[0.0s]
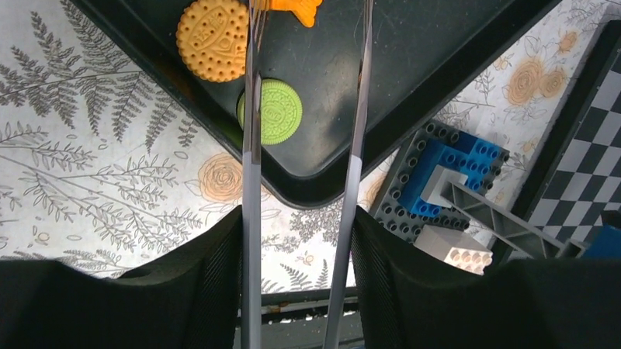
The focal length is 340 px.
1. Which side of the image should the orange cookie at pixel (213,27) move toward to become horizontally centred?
right
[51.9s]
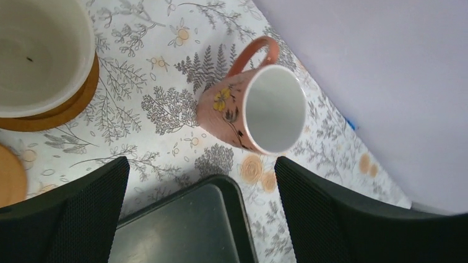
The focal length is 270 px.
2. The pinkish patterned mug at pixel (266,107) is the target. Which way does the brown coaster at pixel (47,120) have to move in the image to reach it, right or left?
right
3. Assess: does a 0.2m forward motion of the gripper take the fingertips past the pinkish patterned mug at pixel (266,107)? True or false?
true
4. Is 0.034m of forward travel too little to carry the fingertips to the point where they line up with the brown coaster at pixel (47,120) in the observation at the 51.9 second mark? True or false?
true
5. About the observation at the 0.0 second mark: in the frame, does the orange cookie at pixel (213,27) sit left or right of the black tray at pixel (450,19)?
left
